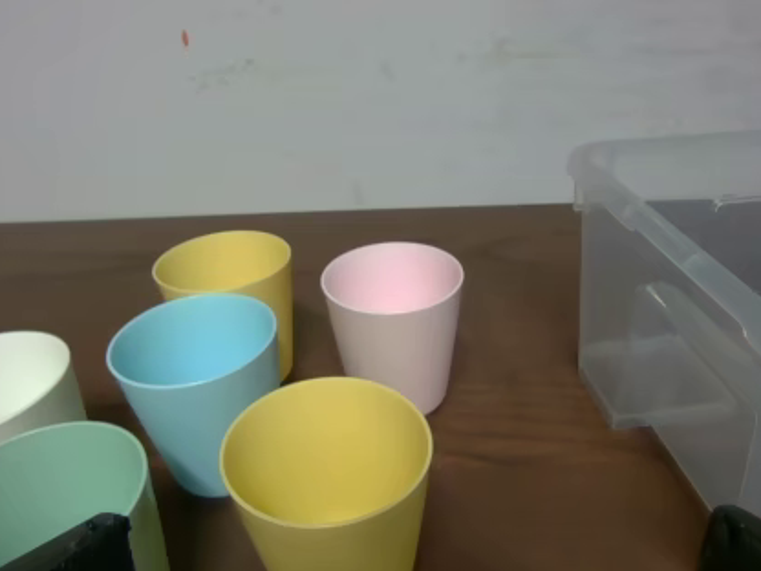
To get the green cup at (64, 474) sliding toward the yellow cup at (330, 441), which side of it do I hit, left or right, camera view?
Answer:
Left
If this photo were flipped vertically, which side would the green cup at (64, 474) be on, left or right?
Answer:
Left
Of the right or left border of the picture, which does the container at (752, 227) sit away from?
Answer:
Left
